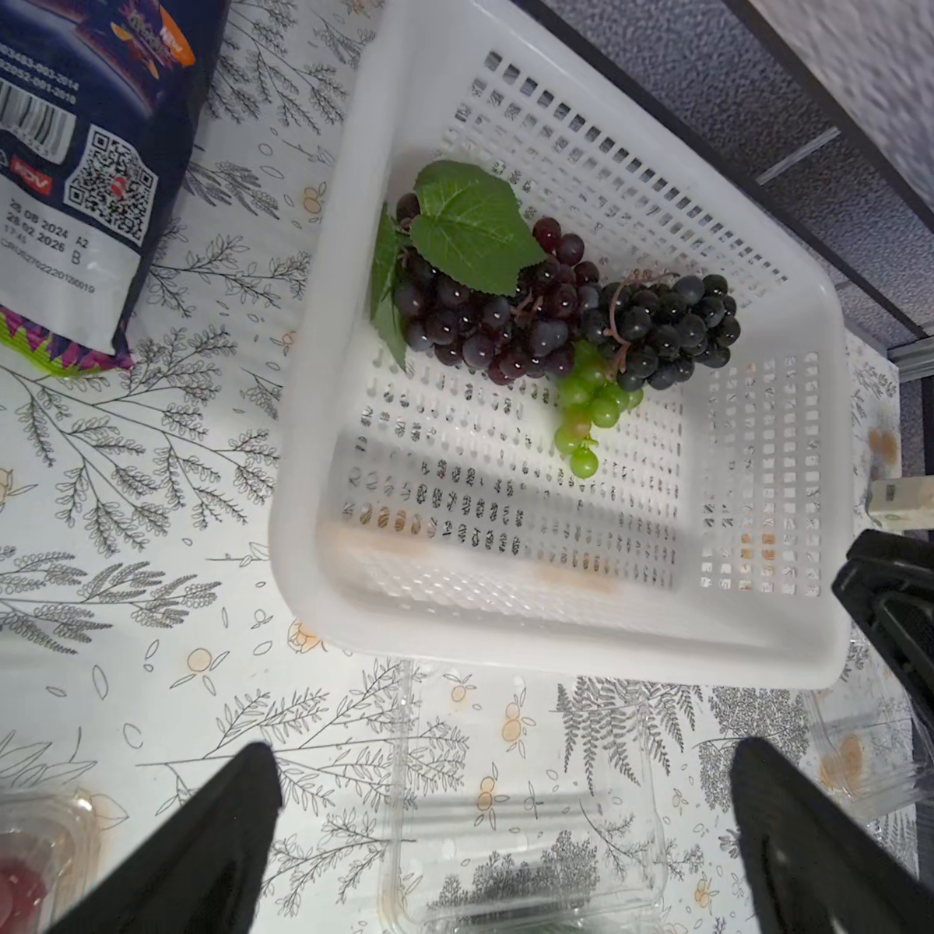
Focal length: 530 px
range to the green leaf at <472, 235> (centimetres) ... 26
the white basket depth (from camera) (centimetres) ... 30
Distance (the white basket at <446, 549>, the green leaf at <472, 235>) (centimetres) ... 16
the green leaf at <472, 235> physical width (centimetres) ... 7
